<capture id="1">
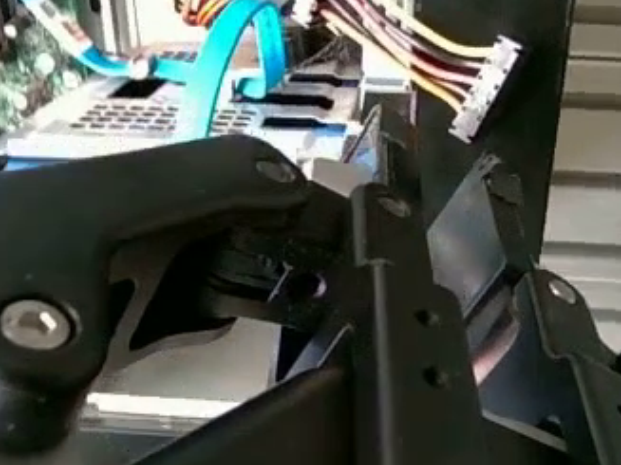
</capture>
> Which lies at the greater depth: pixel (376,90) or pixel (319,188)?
Pixel (376,90).
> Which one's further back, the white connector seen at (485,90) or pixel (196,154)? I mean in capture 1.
The white connector seen at (485,90).
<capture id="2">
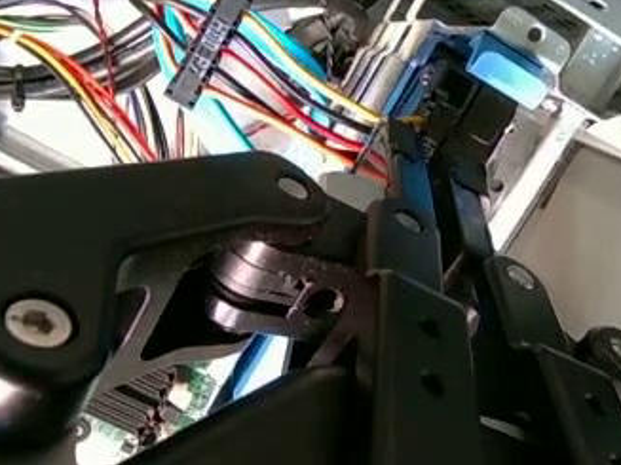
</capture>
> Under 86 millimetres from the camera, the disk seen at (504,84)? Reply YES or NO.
NO.
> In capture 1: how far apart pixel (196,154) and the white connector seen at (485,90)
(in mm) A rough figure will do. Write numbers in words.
Eighty-three millimetres.
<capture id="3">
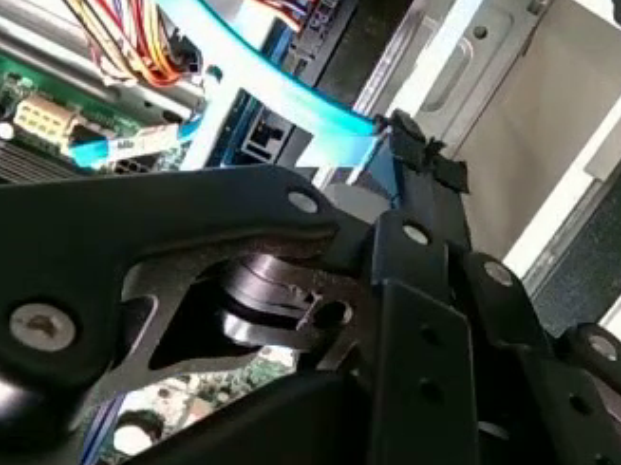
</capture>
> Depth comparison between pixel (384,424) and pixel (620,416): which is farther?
Pixel (620,416).
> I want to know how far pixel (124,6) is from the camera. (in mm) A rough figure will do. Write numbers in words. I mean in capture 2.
Two hundred ninety-seven millimetres.
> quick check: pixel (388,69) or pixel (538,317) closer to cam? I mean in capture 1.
Pixel (538,317).
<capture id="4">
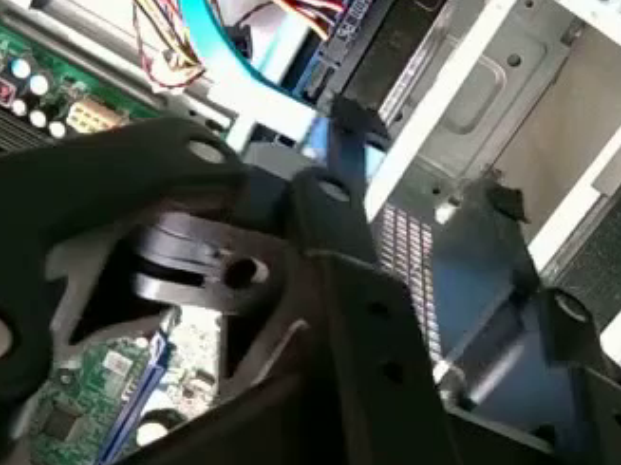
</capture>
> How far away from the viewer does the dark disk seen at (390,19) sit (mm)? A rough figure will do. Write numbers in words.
One hundred eighty millimetres.
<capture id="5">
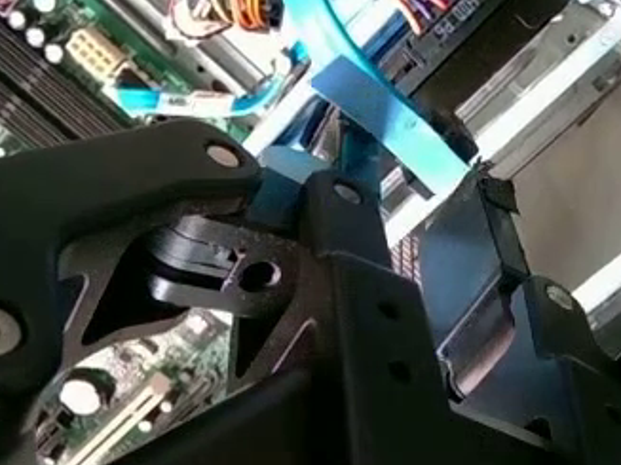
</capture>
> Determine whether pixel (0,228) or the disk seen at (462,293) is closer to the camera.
Pixel (0,228).
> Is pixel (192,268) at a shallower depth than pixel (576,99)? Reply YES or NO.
YES.
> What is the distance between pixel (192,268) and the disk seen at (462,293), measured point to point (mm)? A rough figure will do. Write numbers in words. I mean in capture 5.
Fifty millimetres.
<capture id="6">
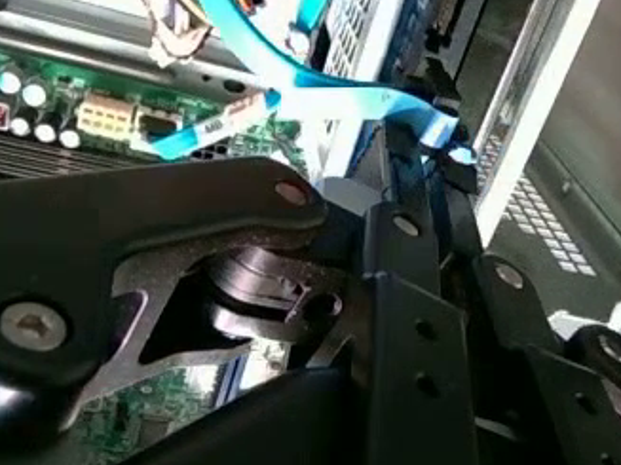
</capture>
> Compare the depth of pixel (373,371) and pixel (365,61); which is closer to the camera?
Pixel (373,371).
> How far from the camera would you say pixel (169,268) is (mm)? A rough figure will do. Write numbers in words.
Ninety-six millimetres.
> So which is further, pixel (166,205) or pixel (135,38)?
Pixel (135,38).
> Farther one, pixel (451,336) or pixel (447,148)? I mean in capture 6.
Pixel (447,148).
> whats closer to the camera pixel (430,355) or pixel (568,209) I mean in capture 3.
Pixel (430,355).
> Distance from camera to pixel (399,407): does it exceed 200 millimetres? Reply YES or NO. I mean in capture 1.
NO.
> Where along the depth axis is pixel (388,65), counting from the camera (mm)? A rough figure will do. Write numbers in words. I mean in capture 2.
One hundred seventy-two millimetres.
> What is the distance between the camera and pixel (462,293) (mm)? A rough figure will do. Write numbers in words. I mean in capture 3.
One hundred twenty millimetres.
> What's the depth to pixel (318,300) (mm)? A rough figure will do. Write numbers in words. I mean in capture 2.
One hundred eleven millimetres.
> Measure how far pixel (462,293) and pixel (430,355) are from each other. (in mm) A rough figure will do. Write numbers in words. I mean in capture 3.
Thirty-five millimetres.
